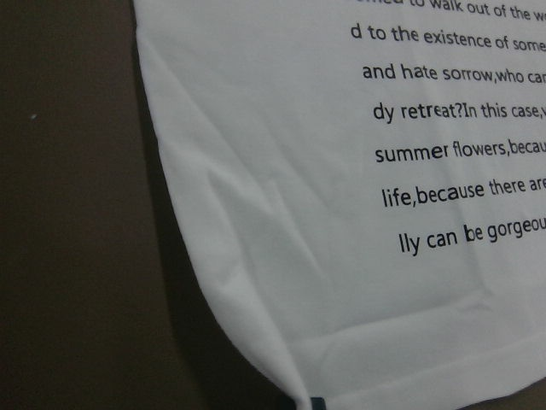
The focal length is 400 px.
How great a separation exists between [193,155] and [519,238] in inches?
7.28

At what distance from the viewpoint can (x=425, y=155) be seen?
0.688 ft

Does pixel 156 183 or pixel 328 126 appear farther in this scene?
pixel 328 126

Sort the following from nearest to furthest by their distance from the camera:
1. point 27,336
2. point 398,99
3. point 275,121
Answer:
1. point 27,336
2. point 275,121
3. point 398,99

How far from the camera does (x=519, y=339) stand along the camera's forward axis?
0.688ft

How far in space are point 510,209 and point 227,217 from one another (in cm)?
16.4

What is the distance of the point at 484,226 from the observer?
215mm

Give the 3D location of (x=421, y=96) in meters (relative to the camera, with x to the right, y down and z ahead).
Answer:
(0.080, -0.060, 0.216)

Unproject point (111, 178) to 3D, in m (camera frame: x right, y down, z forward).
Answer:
(-0.064, -0.011, 0.156)

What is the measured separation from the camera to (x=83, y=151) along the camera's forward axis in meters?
0.155

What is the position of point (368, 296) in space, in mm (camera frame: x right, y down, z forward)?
(44, 41, 183)

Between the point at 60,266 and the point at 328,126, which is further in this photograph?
the point at 328,126

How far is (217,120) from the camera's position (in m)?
0.174

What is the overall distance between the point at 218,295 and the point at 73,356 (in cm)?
5.5

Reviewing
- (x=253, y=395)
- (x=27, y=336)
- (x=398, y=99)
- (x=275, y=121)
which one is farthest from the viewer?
(x=398, y=99)

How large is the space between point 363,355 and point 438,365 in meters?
0.042

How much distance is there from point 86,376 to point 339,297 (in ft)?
0.344

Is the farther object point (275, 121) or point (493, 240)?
point (493, 240)

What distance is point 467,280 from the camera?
0.670 feet

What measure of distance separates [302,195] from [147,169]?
0.224 feet

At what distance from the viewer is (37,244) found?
0.143 m

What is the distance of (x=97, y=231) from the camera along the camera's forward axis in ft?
0.495

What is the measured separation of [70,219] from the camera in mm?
149
